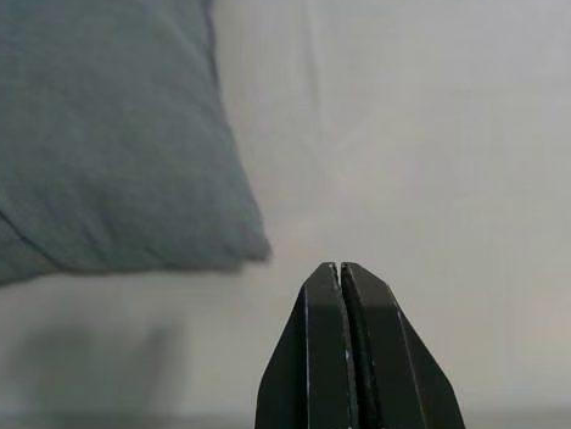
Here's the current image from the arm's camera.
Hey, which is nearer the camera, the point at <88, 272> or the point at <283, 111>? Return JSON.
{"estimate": "point at <88, 272>"}
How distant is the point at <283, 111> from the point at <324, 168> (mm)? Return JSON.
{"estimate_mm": 59}
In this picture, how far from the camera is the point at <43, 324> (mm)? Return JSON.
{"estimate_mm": 297}
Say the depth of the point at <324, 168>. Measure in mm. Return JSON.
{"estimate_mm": 330}
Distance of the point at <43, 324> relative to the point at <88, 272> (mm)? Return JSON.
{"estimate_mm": 40}
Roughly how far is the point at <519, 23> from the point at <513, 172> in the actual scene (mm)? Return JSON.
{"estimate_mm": 148}
